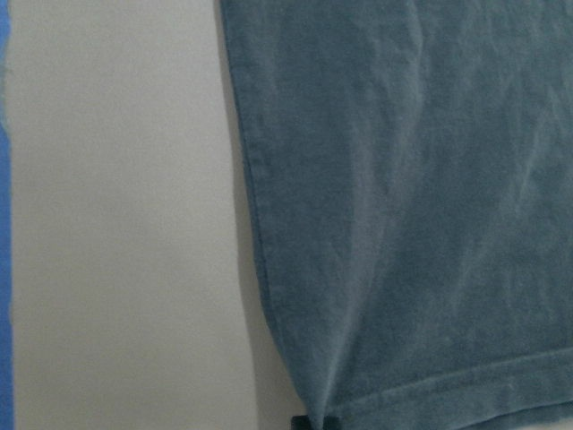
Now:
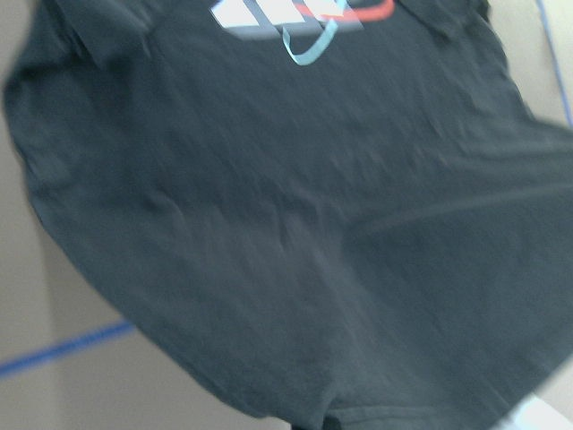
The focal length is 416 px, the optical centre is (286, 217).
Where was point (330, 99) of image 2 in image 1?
out of view
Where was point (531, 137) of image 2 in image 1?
out of view
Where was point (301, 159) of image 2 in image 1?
out of view
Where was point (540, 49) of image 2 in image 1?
out of view
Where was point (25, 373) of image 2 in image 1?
out of view
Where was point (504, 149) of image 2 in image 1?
out of view
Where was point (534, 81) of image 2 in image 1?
out of view
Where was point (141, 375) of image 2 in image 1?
out of view
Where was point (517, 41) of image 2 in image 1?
out of view
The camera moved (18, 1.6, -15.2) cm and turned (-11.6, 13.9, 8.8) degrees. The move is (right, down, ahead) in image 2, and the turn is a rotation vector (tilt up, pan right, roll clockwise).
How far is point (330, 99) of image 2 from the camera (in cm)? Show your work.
Same point in image 1: out of view, so can't triangulate
Depth by eye: about 42.3 cm
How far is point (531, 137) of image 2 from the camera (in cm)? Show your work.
Same point in image 1: out of view, so can't triangulate
Depth by eye: about 52.5 cm
